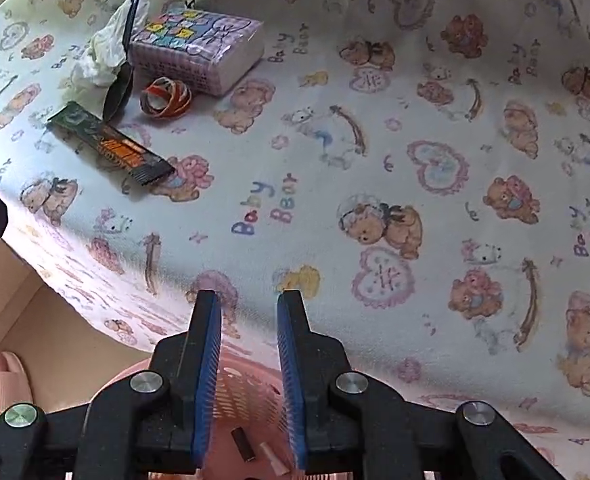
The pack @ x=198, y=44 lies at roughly 214 millimetres from the camera.
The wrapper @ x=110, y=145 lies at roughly 198 millimetres from the camera.
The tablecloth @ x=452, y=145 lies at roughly 210 millimetres from the camera.
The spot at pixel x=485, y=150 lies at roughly 206 millimetres from the camera.
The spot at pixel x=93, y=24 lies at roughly 276 millimetres from the camera.
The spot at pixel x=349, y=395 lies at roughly 78 millimetres from the camera.
